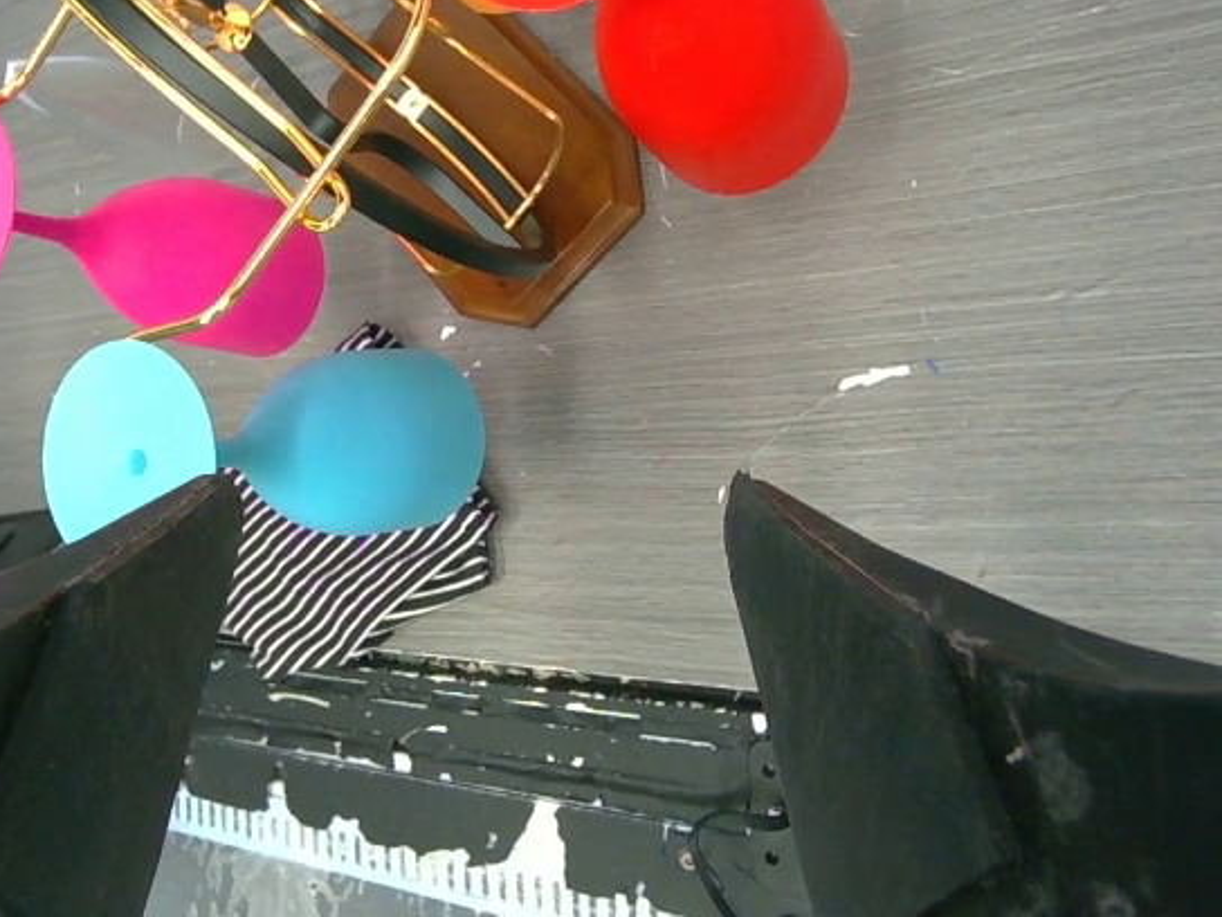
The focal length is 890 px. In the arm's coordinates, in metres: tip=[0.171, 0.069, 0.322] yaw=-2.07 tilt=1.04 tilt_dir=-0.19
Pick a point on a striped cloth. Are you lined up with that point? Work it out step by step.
Striped cloth: pixel (315, 596)
Going straight down, the gripper lands at: (794, 476)
Gap right in the image ≈ -0.292 m
Gap up in the image ≈ -0.075 m
Image right, in the arm's axes = (cos(yaw), sin(yaw)) = (cos(-2.07), sin(-2.07)) = (-0.479, -0.878)
Image up, in the arm's axes = (-sin(yaw), cos(yaw)) = (0.878, -0.479)
Move = gap right × image right + gap up × image up = -0.292 × (-0.479, -0.878) + (-0.075) × (0.878, -0.479) = (0.074, 0.292) m
New position = tip + move = (0.171, 0.069) + (0.074, 0.292) = (0.245, 0.361) m
Distance to move = √(0.074² + 0.292²) = 0.301 m
Lined up (within 0.02 m)? 0.301 ≥ 0.02, so no
